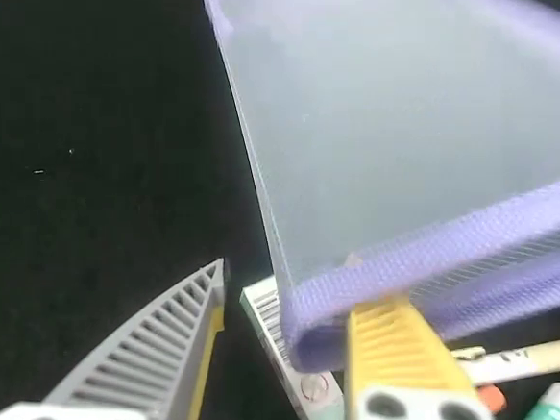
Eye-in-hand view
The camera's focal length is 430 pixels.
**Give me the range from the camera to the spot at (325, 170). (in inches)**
Roughly 9.0 in.

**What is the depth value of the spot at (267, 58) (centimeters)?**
Roughly 28.2 cm.

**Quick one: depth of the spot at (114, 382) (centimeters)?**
8.6 cm from the camera.

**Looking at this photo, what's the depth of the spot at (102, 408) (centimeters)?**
Looks like 7.9 cm.

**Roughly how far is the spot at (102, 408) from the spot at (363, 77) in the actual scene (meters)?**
Around 0.239 m.

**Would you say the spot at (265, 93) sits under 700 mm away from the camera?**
yes

